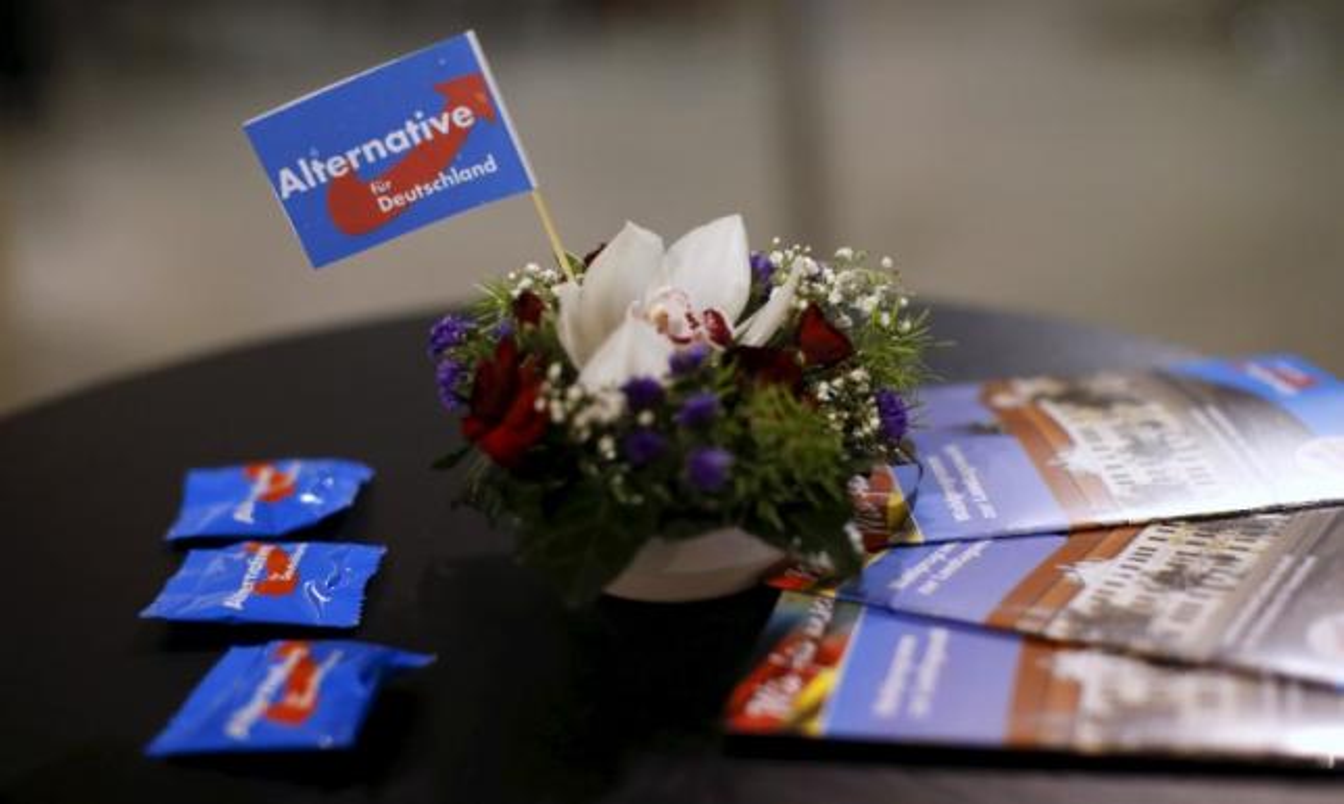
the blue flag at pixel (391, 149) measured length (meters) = 0.089
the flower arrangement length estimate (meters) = 0.155
